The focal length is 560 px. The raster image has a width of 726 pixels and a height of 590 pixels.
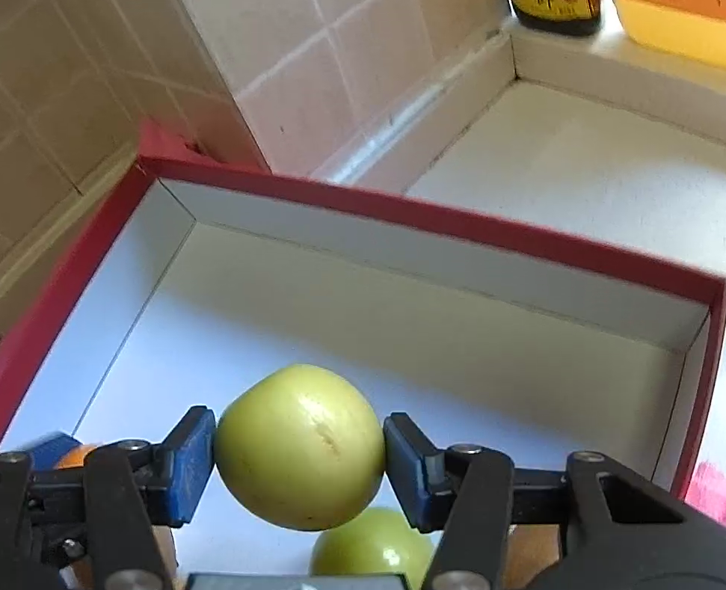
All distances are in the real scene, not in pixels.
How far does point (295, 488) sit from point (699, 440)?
0.397 ft

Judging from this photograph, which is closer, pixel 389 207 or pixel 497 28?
pixel 389 207

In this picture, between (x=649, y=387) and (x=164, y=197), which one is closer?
(x=649, y=387)

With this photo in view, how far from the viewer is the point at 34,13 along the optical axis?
32.4 cm

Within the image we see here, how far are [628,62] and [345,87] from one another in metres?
0.213

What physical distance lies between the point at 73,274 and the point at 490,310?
222 millimetres

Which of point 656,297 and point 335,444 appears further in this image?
point 656,297

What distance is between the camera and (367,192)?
231mm

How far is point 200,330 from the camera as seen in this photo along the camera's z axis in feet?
1.012

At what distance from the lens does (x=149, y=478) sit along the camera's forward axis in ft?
0.308

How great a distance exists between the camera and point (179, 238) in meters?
0.340

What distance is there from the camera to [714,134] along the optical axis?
1.112ft

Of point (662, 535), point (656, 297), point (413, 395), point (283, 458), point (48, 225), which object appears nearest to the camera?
point (662, 535)

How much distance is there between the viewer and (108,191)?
0.423 metres

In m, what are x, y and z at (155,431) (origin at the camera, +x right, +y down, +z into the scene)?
(-0.112, 0.076, 0.284)

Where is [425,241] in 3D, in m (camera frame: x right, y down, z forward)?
(0.027, -0.023, 0.241)

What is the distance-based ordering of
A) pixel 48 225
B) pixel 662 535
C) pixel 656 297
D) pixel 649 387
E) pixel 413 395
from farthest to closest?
pixel 48 225 > pixel 413 395 > pixel 649 387 > pixel 656 297 > pixel 662 535

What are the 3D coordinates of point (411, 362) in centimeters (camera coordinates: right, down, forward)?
(2.3, 3.1, 25.9)

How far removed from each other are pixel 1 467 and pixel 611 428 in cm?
21.5

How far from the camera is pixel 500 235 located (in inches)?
8.28

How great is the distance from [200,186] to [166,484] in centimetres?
23.1

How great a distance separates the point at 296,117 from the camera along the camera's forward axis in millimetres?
311

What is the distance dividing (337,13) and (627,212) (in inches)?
8.59
